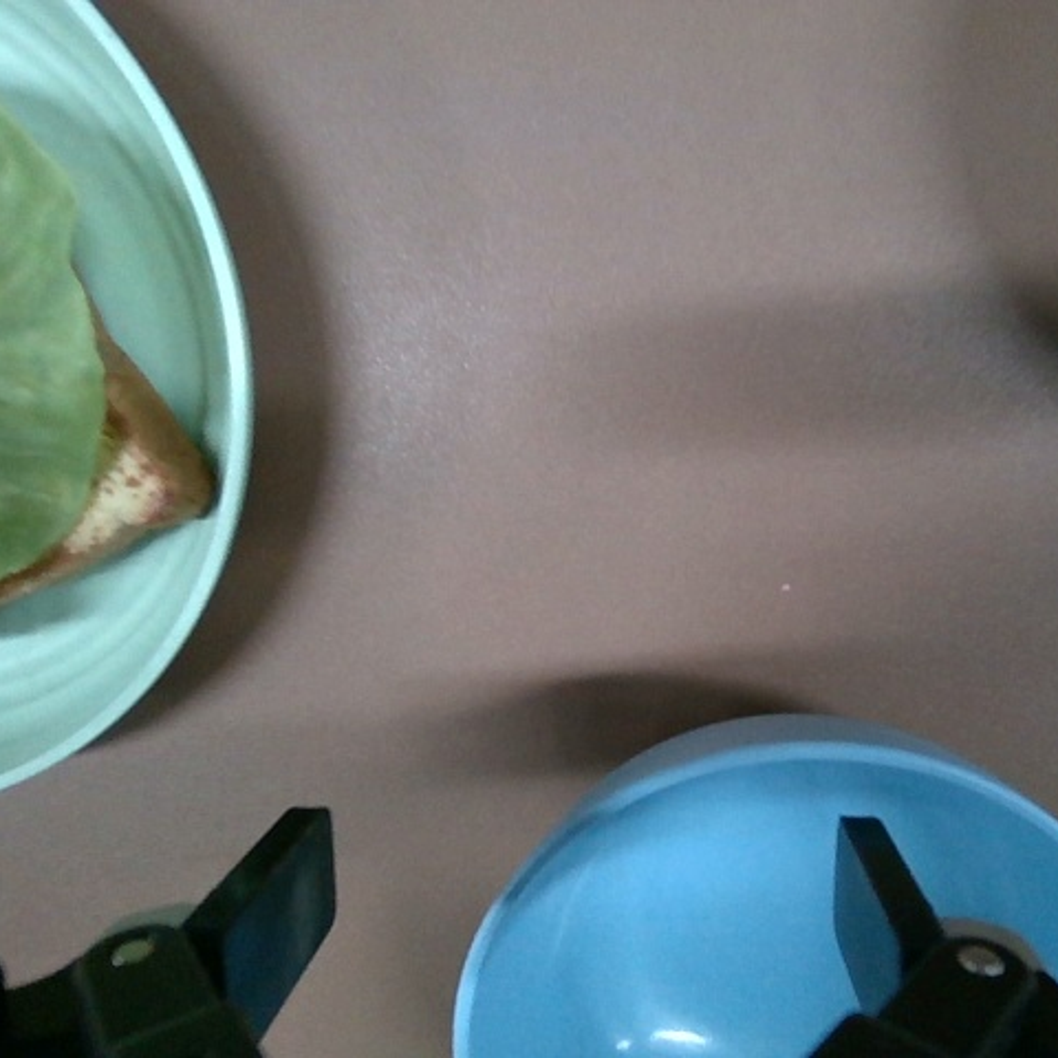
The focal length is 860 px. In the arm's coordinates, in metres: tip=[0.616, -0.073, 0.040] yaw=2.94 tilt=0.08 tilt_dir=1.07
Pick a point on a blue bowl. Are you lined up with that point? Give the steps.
Blue bowl: at (664, 926)
Spot straight below the gripper: (602, 762)
Error right in the picture ≈ 0.014 m
Error up in the picture ≈ -0.036 m
Picture right, in the arm's axes = (cos(yaw), sin(yaw)) = (cos(2.94), sin(2.94)) = (-0.980, 0.200)
Picture up, in the arm's axes = (-sin(yaw), cos(yaw)) = (-0.200, -0.980)
Move = error right · picture right + error up · picture up = 0.014 · (-0.980, 0.200) + (-0.036) · (-0.200, -0.980) = (-0.007, 0.038) m
Target = tip + move = (0.616, -0.073) + (-0.007, 0.038) = (0.609, -0.035) m
Length of the move = √((-0.007)² + 0.038²) = 0.039 m
Lined up (within 0.02 m)? 0.039 ≥ 0.02, so no
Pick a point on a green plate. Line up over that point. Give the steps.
Green plate: at (38, 682)
Spot straight below the gripper: (602, 762)
Error right in the picture ≈ -0.133 m
Error up in the picture ≈ 0.024 m
Picture right, in the arm's axes = (cos(yaw), sin(yaw)) = (cos(2.94), sin(2.94)) = (-0.980, 0.200)
Picture up, in the arm's axes = (-sin(yaw), cos(yaw)) = (-0.200, -0.980)
Move = error right · picture right + error up · picture up = -0.133 · (-0.980, 0.200) + 0.024 · (-0.200, -0.980) = (0.126, -0.050) m
Target = tip + move = (0.616, -0.073) + (0.126, -0.050) = (0.742, -0.123) m
Length of the move = √(0.126² + (-0.050)²) = 0.136 m
Lined up already (within 0.02 m)? 0.136 ≥ 0.02, so no
